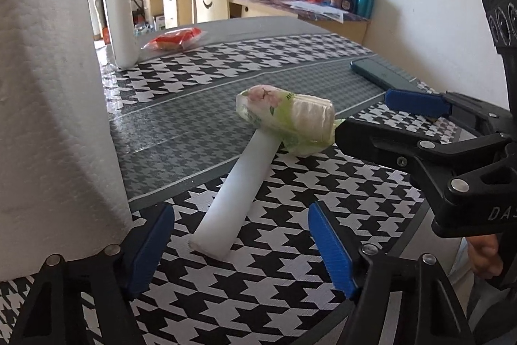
What is the depth value of the foam tube @ column 213, row 238? Roughly is fine.
5 inches
